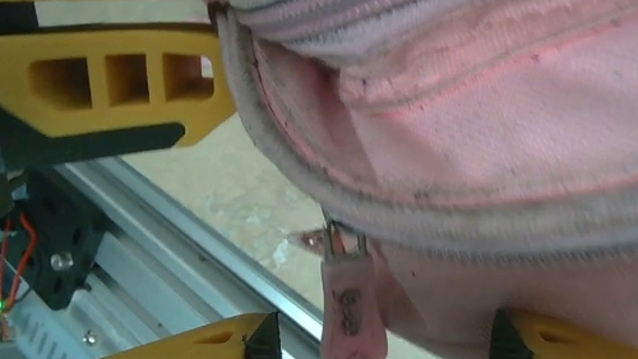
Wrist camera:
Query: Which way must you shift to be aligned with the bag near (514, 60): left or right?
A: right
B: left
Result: A
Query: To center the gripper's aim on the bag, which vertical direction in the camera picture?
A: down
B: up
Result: B
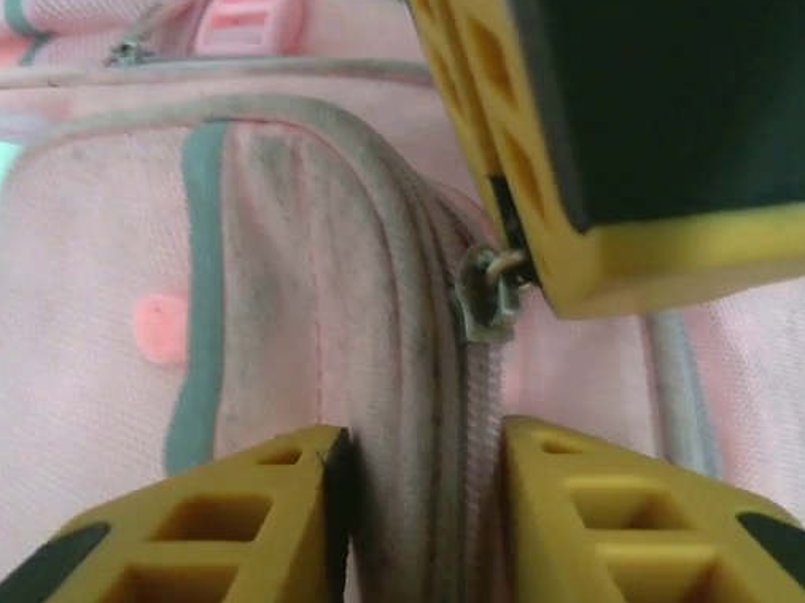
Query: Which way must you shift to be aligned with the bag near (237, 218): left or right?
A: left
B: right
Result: A
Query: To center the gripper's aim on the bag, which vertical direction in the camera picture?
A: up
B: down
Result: A
